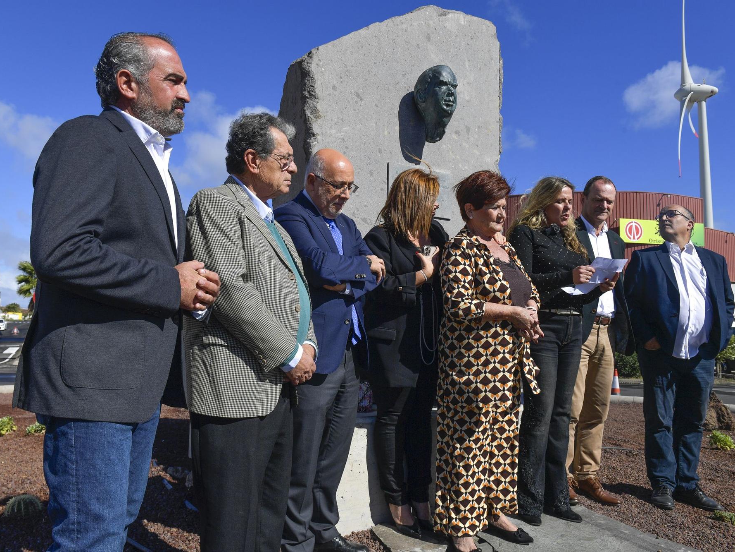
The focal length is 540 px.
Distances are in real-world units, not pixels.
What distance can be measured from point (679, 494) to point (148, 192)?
4.10 m

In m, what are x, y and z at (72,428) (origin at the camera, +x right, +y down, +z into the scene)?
(-0.80, 0.41, 1.43)

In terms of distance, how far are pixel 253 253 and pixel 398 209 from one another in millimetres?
1282

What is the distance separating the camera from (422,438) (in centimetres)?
303

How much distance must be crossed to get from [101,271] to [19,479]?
3.18 meters

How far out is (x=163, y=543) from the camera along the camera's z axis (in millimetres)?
2805

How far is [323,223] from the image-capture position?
2.72 metres

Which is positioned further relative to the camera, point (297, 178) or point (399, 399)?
point (297, 178)

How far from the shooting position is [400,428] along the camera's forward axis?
9.86ft

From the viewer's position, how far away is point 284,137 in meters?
2.22

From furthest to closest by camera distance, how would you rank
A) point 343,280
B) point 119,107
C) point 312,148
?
point 312,148
point 343,280
point 119,107

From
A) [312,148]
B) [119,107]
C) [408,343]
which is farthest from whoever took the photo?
[312,148]

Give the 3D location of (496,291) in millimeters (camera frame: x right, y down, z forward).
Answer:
(684, 84, 2870)

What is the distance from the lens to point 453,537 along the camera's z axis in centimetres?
278

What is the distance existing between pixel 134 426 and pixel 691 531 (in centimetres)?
337

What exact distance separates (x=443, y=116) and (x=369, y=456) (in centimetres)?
242

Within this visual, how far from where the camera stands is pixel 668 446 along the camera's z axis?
394 centimetres

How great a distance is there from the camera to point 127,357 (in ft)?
4.98

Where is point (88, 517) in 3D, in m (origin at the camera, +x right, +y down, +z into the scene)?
(-0.75, 0.65, 1.43)

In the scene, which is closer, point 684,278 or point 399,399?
point 399,399

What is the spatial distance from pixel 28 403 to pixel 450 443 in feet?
6.68

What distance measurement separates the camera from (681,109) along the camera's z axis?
100ft

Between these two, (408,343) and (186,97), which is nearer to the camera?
(186,97)
